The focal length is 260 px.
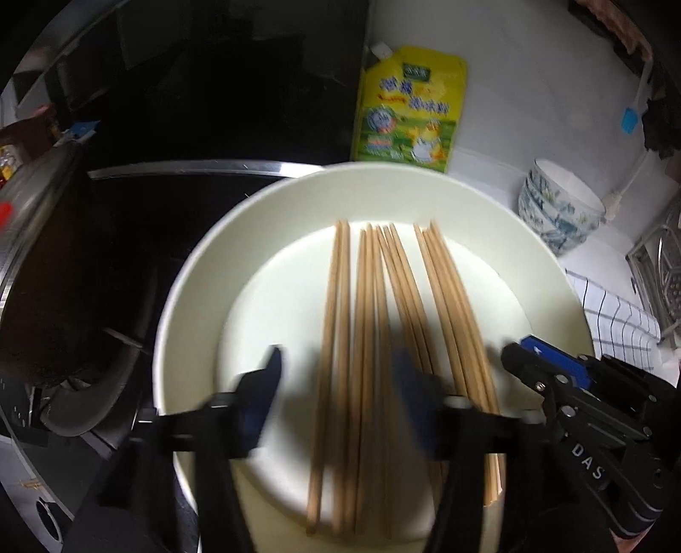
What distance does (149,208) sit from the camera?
10.28 inches

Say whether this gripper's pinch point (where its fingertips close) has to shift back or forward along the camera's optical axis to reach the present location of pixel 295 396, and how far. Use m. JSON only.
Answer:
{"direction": "forward", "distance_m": 0.025}

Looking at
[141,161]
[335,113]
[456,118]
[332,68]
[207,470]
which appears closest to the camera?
[207,470]

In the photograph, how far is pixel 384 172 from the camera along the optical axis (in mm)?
193

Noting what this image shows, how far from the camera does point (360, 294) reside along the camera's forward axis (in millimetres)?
194

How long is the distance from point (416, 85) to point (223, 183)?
0.881ft

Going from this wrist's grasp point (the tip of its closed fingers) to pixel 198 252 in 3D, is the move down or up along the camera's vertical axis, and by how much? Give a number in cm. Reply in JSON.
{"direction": "up", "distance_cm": 5.4}

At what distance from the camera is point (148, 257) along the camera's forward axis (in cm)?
17.1

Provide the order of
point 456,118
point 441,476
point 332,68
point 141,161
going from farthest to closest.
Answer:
point 141,161
point 456,118
point 332,68
point 441,476

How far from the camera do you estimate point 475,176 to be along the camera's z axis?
1.079 ft

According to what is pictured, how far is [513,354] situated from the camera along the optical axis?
128 millimetres

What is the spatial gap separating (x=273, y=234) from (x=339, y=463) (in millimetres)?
166

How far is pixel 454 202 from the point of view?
202mm

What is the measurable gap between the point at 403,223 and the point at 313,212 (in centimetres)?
8.5

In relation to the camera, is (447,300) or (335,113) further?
(335,113)

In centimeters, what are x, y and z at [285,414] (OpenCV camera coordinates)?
(-3.5, 8.2, 14.8)

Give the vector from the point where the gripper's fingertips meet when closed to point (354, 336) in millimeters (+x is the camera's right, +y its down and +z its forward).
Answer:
(10, 0, 47)

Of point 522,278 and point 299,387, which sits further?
point 522,278

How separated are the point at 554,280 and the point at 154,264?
327 mm

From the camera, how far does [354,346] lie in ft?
0.566

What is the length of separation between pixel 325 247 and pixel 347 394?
0.382 ft

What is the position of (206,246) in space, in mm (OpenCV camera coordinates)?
(-79, -23, 139)

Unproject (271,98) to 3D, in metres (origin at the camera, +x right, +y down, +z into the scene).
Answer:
(-0.074, -0.201, 0.221)

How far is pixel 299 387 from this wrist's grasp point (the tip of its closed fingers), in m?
0.050

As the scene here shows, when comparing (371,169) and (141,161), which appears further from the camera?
(141,161)

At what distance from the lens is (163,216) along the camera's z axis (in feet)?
0.837

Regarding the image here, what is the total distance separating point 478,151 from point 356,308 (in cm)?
30.3
